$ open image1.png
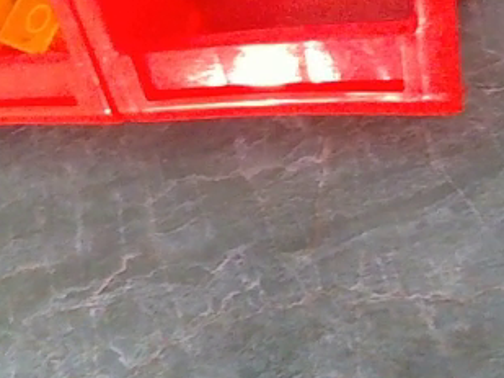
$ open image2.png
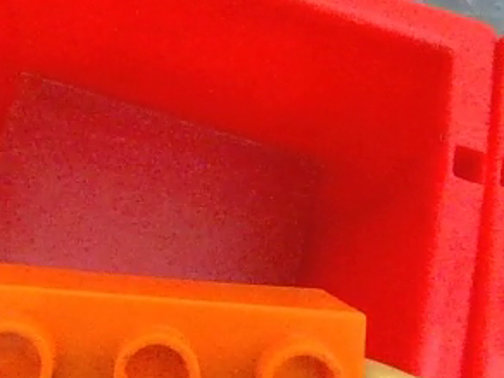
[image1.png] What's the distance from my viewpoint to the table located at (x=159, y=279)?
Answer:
Its depth is about 9.6 in.
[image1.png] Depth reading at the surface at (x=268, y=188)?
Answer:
It's 9.2 in away.
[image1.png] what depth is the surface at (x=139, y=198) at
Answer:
10.2 in or so.
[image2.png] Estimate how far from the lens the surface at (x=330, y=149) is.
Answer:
Looks like 8.0 in.
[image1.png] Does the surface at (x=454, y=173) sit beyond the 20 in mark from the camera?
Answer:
No
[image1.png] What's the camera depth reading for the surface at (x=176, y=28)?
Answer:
Estimated at 9.6 in.
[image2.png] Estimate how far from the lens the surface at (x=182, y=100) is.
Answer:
Approximately 7.7 in.
